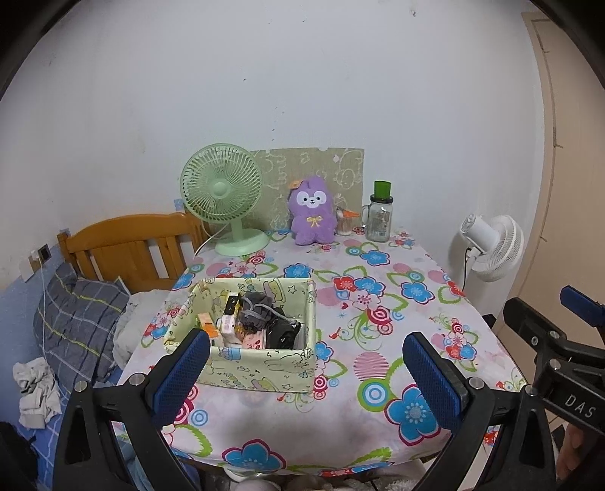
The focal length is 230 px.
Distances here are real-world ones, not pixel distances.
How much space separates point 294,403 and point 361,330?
0.180 metres

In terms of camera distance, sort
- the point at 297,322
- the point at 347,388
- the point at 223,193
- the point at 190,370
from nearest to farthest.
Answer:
the point at 190,370 → the point at 347,388 → the point at 297,322 → the point at 223,193

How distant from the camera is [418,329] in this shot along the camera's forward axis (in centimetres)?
38.0

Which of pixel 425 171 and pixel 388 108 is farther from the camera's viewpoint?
pixel 425 171

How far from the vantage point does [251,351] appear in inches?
9.69

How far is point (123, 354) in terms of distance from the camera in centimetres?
46.9

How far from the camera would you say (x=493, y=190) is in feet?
2.499

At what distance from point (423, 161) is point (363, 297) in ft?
1.956

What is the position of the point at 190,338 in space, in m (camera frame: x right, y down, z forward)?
(-0.053, 0.034, 0.094)

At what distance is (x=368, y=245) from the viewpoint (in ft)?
2.241

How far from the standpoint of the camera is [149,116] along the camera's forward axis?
1.858ft

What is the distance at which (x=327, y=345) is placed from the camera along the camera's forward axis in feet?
1.217

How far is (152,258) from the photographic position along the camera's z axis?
0.839 meters

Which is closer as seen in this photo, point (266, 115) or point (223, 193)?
point (223, 193)

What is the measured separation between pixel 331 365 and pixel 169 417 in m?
0.304

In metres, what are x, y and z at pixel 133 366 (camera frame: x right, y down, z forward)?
(-0.310, 0.186, 0.306)

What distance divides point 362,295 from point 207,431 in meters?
0.388

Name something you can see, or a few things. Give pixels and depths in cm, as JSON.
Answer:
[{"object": "purple plush toy", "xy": [312, 213], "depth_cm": 67.9}, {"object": "pale green fabric box", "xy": [261, 366], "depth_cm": 25.8}, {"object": "green lid", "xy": [382, 190], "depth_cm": 63.6}, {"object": "flowered table", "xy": [378, 302], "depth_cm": 45.8}, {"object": "wooden headboard", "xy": [128, 249], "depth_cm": 77.9}, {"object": "green desk fan", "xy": [223, 199], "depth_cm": 53.7}]
